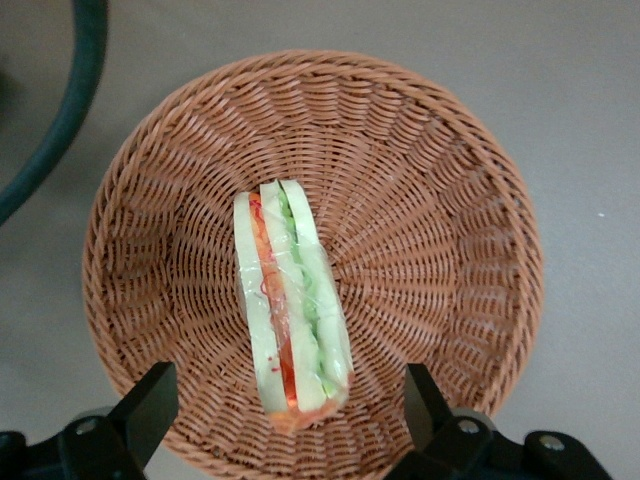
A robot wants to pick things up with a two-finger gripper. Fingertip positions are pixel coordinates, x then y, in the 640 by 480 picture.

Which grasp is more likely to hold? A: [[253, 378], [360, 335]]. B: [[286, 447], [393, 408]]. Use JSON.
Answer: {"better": "A", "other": "misses"}

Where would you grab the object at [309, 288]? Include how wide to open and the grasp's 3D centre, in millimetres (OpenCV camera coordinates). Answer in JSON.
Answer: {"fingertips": [[230, 365], [376, 324]], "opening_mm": 86, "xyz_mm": [-11, 56, 217]}

